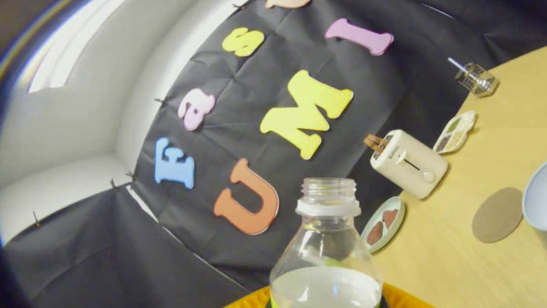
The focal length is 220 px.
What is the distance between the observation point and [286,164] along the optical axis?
2.917ft

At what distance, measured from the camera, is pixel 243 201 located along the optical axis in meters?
0.954

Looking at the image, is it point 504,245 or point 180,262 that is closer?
point 504,245

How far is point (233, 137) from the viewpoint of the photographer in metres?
1.006

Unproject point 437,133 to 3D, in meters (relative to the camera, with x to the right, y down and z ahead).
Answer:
(0.576, -0.114, 0.648)

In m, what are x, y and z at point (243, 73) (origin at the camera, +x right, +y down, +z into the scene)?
(-0.167, -0.452, 1.022)

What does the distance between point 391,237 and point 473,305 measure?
1.391ft

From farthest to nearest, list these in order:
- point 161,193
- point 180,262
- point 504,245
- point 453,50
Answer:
point 161,193 > point 180,262 > point 453,50 > point 504,245

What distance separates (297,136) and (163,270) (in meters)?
0.895

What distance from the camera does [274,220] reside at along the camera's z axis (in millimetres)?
886

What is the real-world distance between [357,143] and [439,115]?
1.128 ft

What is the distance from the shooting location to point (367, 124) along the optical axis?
29.99 inches

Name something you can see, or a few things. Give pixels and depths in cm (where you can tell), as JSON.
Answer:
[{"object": "oval dish", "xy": [454, 131]}, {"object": "clear glass holder", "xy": [476, 78]}, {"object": "cream toaster", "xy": [409, 162], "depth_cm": 44.5}, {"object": "wooden table", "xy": [541, 286]}, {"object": "round brown coaster", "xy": [498, 214], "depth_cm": 17.9}, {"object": "open clear bottle", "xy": [326, 286]}]

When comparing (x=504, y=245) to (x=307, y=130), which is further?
(x=307, y=130)

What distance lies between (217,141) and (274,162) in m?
0.321

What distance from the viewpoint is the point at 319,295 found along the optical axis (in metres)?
0.079

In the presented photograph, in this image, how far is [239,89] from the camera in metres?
1.017

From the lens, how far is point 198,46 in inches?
47.04
